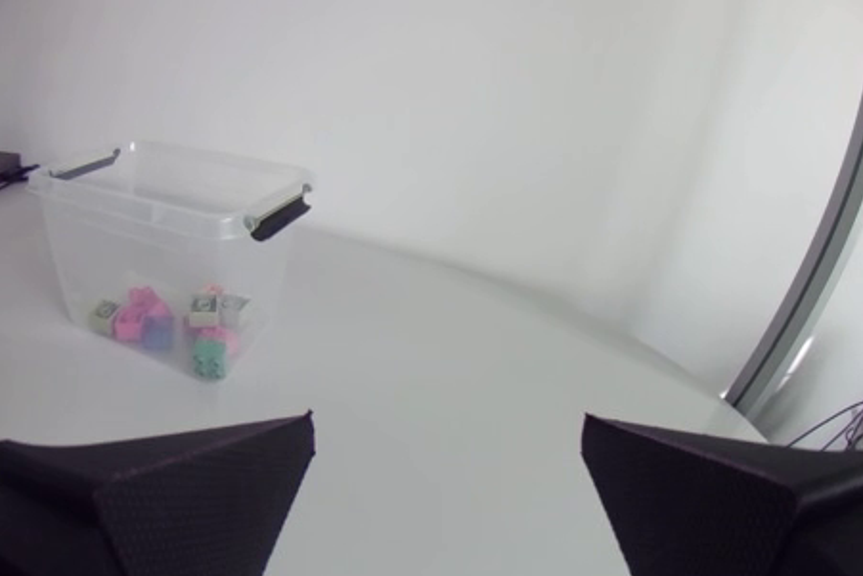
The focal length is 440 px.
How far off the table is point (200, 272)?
About 12.8 centimeters
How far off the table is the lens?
About 29.2 centimeters
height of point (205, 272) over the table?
About 12.9 centimeters
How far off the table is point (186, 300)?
About 9.3 centimeters
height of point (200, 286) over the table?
About 11.4 centimeters
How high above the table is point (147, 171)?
About 14.2 centimeters
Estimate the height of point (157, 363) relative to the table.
About 0.0 centimeters
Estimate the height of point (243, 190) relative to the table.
About 14.2 centimeters
